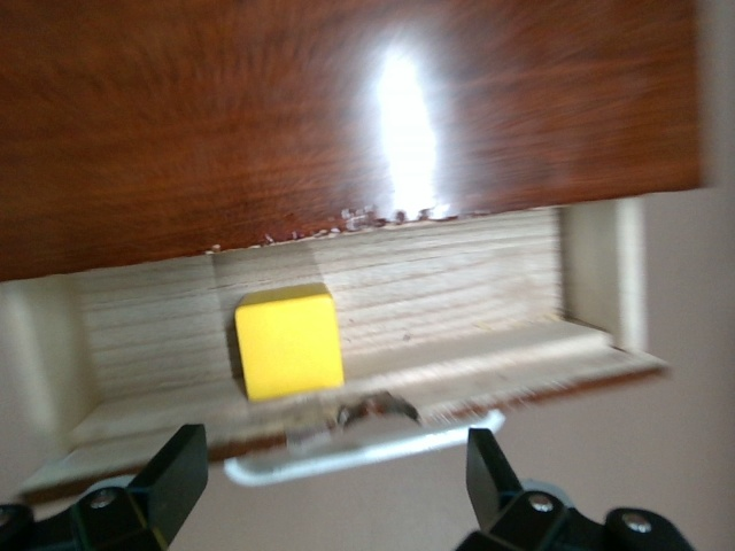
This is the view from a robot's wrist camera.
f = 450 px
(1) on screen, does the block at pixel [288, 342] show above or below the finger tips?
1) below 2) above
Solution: 2
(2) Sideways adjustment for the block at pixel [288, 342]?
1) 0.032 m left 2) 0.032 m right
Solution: 1
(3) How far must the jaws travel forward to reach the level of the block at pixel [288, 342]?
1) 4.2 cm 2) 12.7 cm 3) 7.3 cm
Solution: 3
